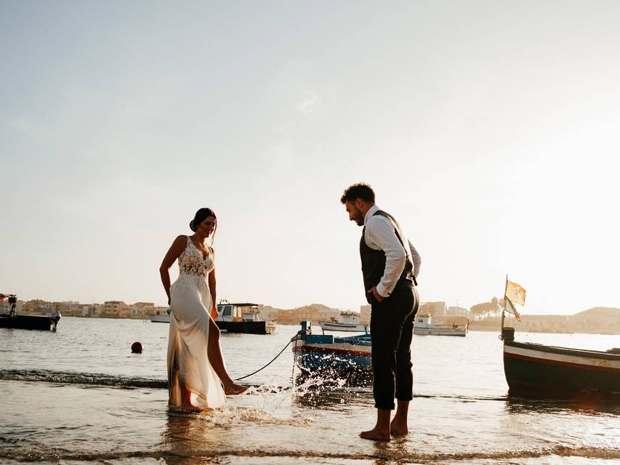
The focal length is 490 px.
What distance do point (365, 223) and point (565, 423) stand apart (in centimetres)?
419

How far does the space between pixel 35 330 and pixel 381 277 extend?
62750 millimetres

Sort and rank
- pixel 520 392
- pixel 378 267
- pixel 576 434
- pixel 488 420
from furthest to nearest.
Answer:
pixel 520 392 > pixel 488 420 > pixel 576 434 > pixel 378 267

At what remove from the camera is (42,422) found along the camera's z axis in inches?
189

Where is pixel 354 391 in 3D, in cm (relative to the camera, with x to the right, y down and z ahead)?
(95, 340, 1052)

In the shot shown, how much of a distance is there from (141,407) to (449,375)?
15817mm

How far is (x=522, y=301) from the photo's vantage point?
613 inches

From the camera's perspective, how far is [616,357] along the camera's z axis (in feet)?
35.8

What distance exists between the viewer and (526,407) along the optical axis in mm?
8576

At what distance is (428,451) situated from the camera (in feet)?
13.3

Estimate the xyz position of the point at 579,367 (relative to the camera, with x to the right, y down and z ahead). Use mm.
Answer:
(6151, 3078, 11193)

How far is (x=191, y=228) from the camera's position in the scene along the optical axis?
5971mm

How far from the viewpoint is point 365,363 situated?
13388 millimetres

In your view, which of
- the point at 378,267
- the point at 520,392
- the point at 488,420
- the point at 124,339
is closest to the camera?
the point at 378,267

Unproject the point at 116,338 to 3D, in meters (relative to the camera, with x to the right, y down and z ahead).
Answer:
(-18.66, 10.29, 47.65)

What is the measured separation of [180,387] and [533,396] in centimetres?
891

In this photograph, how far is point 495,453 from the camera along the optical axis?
416 centimetres

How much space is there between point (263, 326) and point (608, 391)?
66.1 meters

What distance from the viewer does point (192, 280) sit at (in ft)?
19.1

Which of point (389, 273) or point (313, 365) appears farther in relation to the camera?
point (313, 365)

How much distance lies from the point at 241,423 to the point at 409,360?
1849 millimetres

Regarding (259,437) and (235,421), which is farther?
(235,421)

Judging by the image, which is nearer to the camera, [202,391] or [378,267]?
[378,267]
